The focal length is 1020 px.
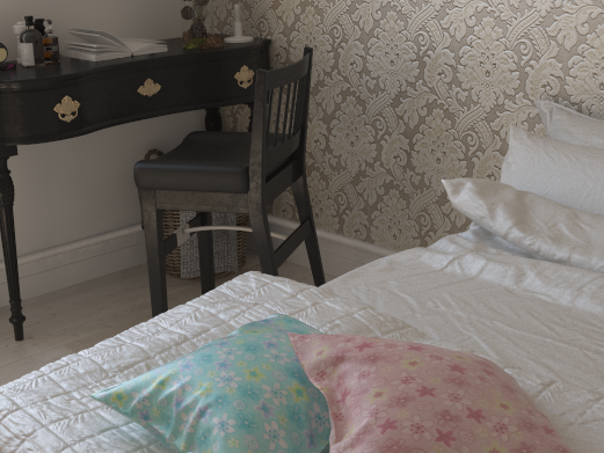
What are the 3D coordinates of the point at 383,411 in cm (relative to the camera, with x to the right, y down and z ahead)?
(10, 24, 133)

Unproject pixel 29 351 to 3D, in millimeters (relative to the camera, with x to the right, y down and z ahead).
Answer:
(-825, 377, 3119)

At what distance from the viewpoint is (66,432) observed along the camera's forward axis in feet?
5.21

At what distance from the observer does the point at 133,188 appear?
3.76 m

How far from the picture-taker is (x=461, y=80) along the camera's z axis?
3028 millimetres

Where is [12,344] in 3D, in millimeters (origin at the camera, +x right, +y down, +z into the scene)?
(-894, 363, 3173)

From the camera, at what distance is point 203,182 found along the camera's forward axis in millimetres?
2839

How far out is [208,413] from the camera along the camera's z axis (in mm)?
1434

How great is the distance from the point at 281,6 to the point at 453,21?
76 centimetres

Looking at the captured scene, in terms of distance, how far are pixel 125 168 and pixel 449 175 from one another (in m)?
1.23

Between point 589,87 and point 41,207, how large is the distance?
6.13 ft

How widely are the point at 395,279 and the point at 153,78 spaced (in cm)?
137

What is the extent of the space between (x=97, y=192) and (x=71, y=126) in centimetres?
64

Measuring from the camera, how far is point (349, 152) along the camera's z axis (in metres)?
3.45

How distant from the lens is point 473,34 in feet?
9.70

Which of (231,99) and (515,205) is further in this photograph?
(231,99)

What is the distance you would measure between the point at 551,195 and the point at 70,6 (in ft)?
5.96

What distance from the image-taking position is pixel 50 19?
3386 millimetres

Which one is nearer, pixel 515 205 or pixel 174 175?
pixel 515 205

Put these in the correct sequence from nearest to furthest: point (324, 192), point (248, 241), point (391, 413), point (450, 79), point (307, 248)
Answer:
point (391, 413)
point (450, 79)
point (307, 248)
point (324, 192)
point (248, 241)

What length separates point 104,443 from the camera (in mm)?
1555

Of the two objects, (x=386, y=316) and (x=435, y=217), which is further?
(x=435, y=217)

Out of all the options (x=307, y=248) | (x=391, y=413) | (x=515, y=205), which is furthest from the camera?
(x=307, y=248)
